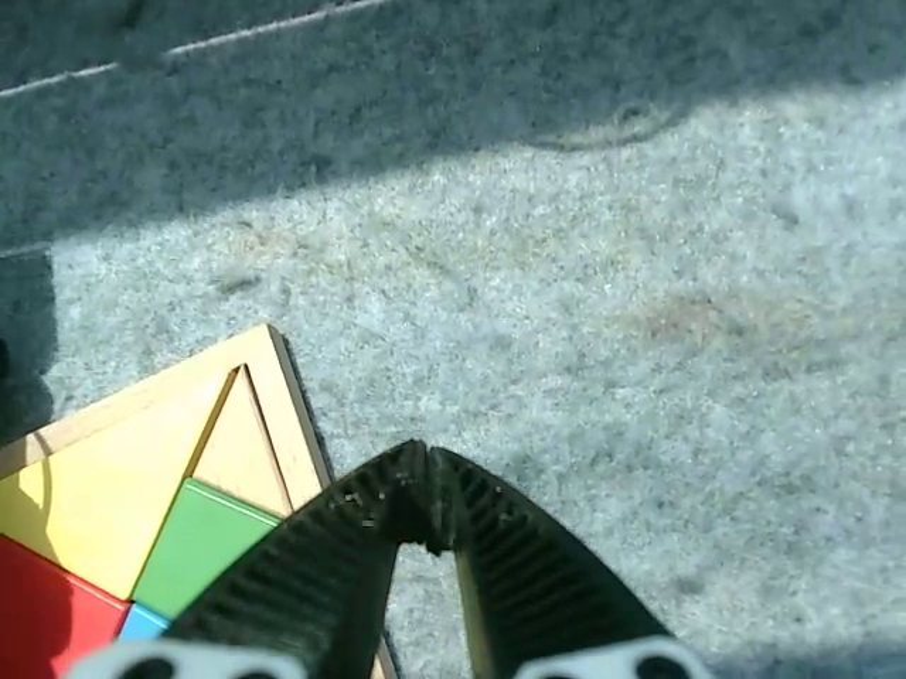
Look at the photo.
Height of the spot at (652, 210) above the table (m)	0.000
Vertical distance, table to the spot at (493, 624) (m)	0.086
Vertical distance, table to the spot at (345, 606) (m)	0.091
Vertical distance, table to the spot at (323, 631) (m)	0.094
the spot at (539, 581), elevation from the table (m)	0.079
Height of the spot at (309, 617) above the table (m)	0.093
